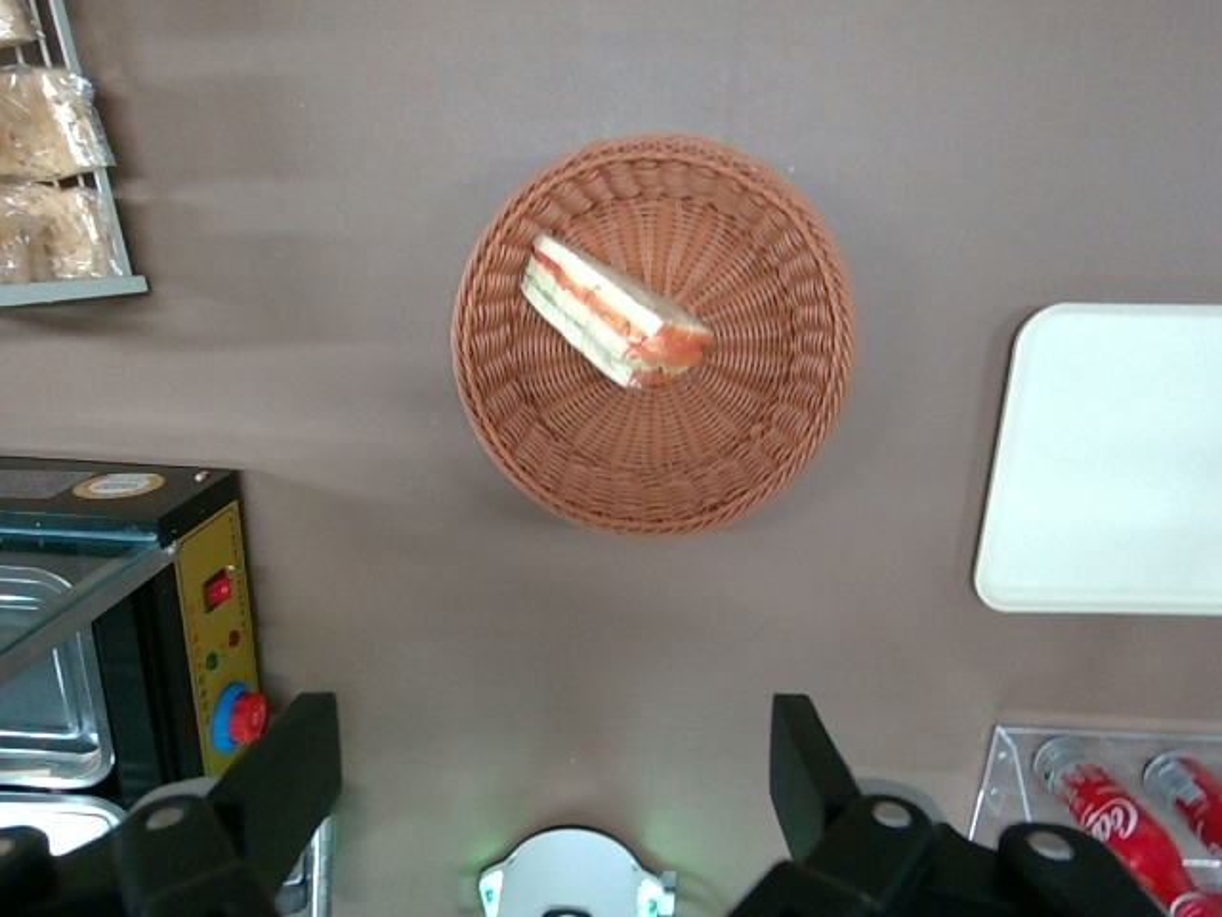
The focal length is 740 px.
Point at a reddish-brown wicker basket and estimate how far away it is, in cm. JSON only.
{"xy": [705, 438], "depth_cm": 60.2}
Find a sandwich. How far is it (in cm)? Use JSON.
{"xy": [613, 316], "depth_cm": 47.6}
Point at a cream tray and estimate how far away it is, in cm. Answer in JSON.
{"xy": [1119, 459], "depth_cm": 60.9}
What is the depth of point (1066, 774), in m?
0.66
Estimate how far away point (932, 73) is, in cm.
52.9
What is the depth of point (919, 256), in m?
0.57
